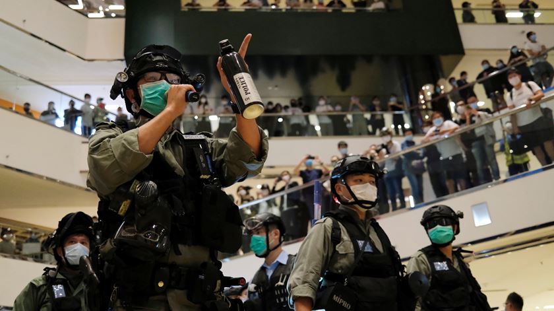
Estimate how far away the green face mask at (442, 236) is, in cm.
510.5
